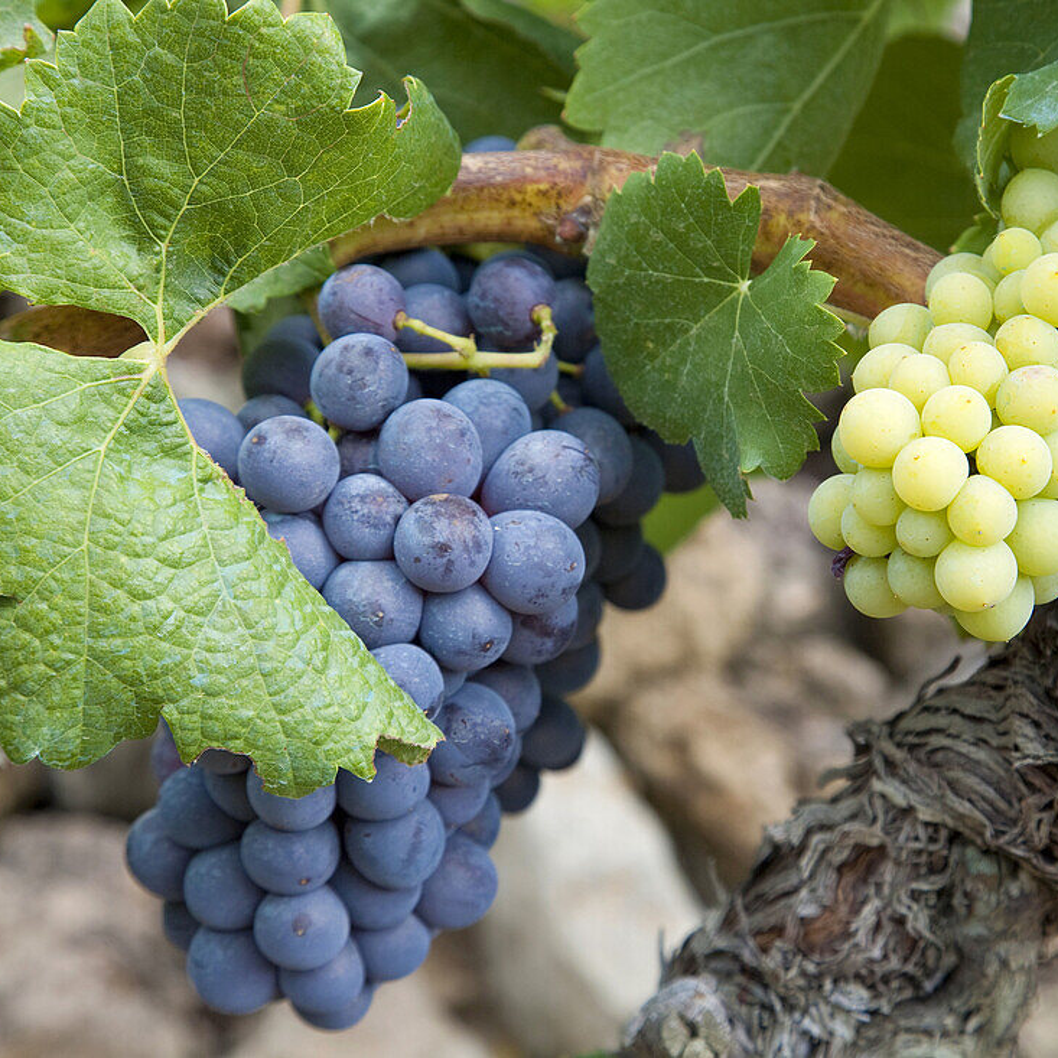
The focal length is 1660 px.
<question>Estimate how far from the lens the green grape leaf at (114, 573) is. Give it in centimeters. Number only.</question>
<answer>24.5</answer>
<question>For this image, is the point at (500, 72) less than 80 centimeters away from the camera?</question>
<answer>Yes</answer>
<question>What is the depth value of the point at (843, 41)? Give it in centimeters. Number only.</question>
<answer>33.8</answer>
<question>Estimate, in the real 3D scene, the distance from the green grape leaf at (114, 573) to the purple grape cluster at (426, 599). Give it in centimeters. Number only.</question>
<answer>5.0</answer>
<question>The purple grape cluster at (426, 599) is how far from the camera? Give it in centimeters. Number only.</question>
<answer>26.9</answer>
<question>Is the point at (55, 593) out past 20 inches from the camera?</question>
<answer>No</answer>
